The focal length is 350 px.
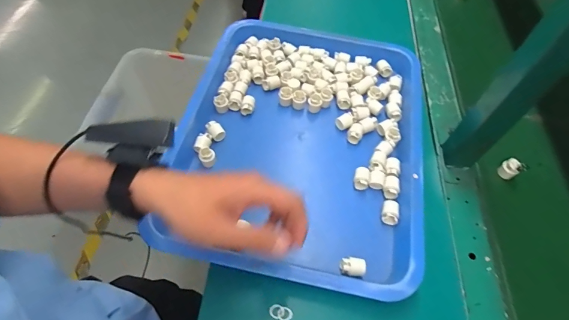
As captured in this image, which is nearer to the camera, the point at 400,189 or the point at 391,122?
the point at 400,189

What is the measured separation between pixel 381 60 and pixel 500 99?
0.822ft

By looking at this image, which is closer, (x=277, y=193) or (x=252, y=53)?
(x=277, y=193)

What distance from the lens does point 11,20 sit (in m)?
2.11

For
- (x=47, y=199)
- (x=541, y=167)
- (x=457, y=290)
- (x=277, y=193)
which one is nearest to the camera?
(x=277, y=193)

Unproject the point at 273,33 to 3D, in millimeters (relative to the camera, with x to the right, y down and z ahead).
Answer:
(-20, -233, 632)

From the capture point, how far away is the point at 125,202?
310 millimetres

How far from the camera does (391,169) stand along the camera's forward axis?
1.589 feet

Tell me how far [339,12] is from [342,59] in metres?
0.56

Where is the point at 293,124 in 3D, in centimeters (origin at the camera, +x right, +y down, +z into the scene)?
(1.4, -5.6, 54.1)

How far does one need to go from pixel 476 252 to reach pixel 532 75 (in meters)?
0.23

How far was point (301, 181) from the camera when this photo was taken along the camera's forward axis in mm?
494

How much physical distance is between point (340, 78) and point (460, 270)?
0.34 m

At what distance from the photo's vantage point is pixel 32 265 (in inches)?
15.91

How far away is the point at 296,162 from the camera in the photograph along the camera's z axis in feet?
1.67

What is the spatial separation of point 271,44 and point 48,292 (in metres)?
0.49

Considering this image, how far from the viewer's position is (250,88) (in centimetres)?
57.0

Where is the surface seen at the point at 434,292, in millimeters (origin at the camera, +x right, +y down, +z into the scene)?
(176, 155, 408)

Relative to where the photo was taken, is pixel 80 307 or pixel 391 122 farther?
pixel 391 122

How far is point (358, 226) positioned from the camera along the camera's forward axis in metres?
0.46

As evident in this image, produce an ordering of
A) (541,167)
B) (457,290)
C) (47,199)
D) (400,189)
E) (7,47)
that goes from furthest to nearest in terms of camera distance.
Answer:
(7,47)
(541,167)
(400,189)
(457,290)
(47,199)

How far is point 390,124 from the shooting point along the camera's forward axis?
529mm

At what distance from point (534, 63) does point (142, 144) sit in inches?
15.25
